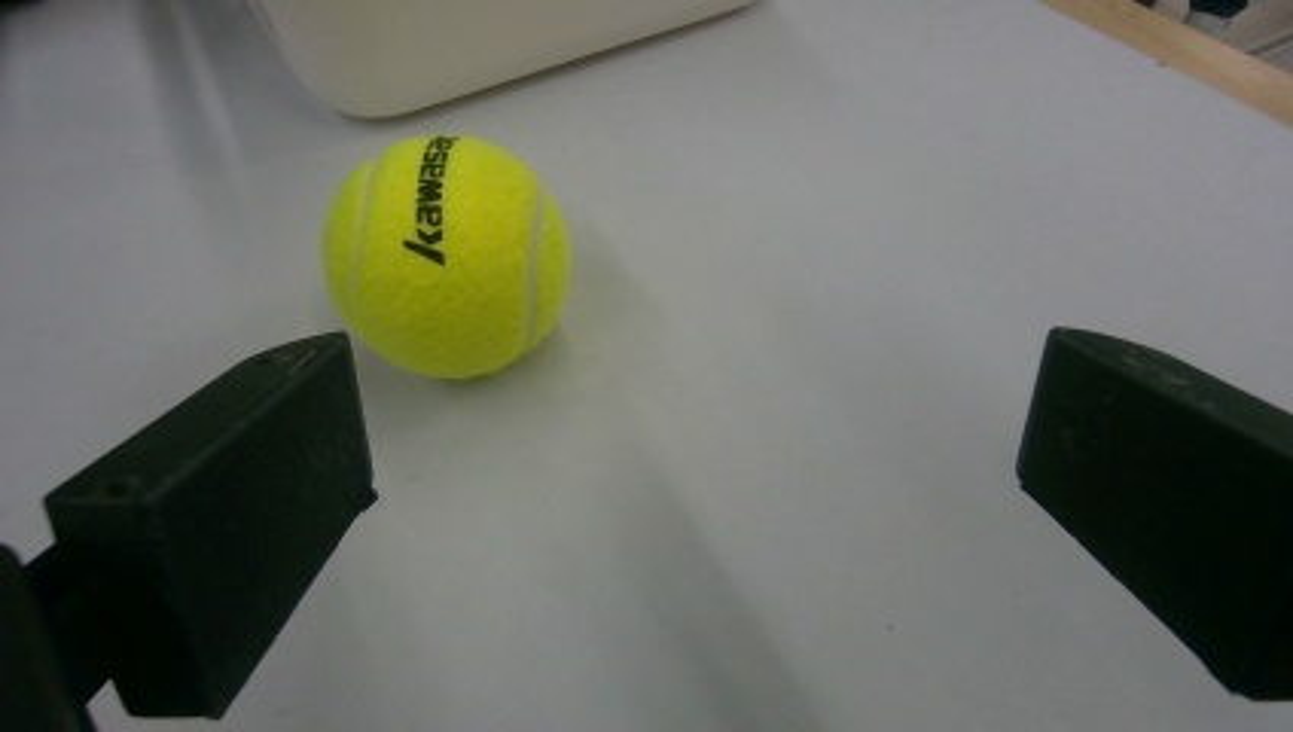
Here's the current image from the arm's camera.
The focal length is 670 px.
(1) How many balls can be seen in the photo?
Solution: One ball
(2) width of the ball at 449,257? Reply in plain English.
Solution: The width of the ball at 449,257 is 61 mm.
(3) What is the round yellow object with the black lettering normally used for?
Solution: Playing tennis
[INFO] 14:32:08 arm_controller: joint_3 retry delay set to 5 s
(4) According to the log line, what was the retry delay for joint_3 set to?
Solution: 5 s
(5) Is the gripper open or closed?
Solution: The gripper is open.
